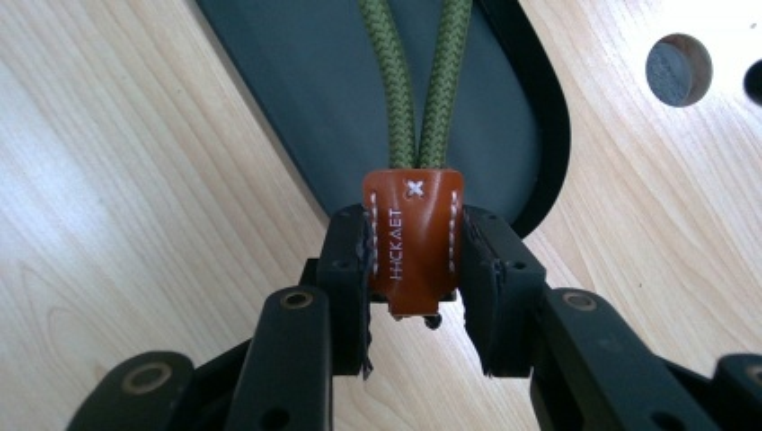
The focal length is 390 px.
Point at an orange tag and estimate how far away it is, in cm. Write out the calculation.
Location: (410, 196)
Opposite edges: (413, 169), (413, 315)
Apparent size = 315 - 169 = 146 px
Real size ≈ 3.7 cm
Distance from the camera = focal length * real size / apparent size = 390 * 3.7 / 146 = 9.9 cm
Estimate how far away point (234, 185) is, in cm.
23.3
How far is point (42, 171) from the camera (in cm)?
22.1
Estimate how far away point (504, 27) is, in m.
0.239
